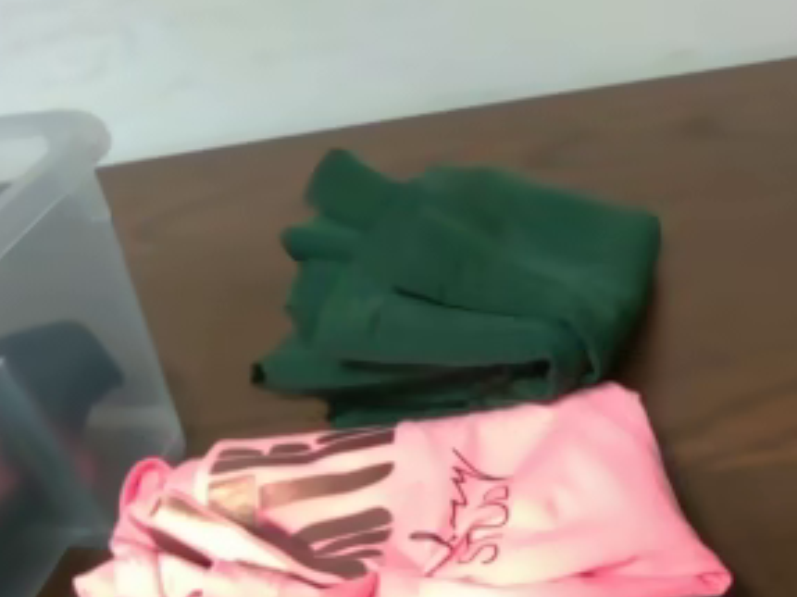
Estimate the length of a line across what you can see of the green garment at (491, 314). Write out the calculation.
Physical span ≈ 12.9 cm
Edge pixels: (299, 272), (621, 343)
Apparent span = sqrt((621 - 299)^2 + (343 - 272)^2) = 330 px
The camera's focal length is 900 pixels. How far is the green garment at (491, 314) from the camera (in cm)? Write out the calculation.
Depth = focal length * physical span / apparent span = 900 * 12.9 / 330 = 35.2 cm
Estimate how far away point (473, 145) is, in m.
0.550
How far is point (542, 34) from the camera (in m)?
0.574
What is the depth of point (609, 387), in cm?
29.4
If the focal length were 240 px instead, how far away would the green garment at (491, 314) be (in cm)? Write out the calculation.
Depth = focal length * physical span / apparent span = 240 * 12.9 / 330 = 9.4 cm
